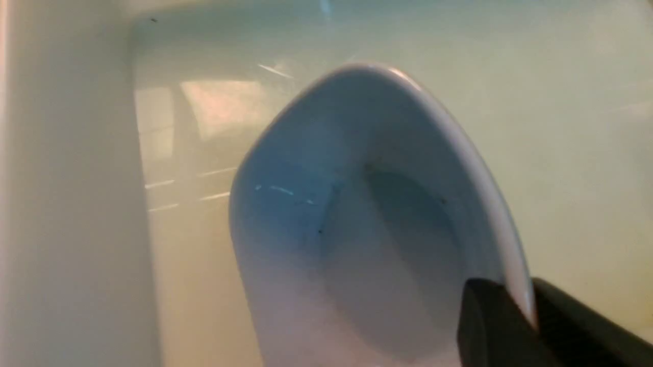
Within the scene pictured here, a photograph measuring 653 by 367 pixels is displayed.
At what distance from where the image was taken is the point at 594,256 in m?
0.311

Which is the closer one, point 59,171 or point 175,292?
point 59,171

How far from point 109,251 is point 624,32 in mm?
408

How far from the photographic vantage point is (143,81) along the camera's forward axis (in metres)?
0.370

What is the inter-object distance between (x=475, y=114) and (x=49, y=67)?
0.278 meters

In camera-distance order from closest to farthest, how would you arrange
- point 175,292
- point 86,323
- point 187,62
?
point 86,323 < point 175,292 < point 187,62

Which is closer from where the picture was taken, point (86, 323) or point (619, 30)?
point (86, 323)

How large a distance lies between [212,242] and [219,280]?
0.027 m

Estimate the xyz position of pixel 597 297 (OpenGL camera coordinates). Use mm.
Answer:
(170, -69, -303)

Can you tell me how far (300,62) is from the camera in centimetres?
37.4

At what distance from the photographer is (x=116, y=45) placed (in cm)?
35.5

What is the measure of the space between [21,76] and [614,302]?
365 mm

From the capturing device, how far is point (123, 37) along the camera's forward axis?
37.4cm

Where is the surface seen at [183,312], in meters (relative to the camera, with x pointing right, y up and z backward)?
(-0.102, -0.081, -0.312)

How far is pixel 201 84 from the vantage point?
369 mm

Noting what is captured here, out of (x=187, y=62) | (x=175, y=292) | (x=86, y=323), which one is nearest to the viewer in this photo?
(x=86, y=323)

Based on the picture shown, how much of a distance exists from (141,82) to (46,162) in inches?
6.08

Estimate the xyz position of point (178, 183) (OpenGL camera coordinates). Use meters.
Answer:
(-0.116, 0.006, -0.342)

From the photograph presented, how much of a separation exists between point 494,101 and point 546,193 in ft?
0.260

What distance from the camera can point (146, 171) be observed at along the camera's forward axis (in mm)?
346

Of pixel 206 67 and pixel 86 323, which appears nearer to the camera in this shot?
pixel 86 323

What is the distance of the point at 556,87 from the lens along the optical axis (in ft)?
1.155

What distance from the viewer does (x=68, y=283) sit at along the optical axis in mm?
234
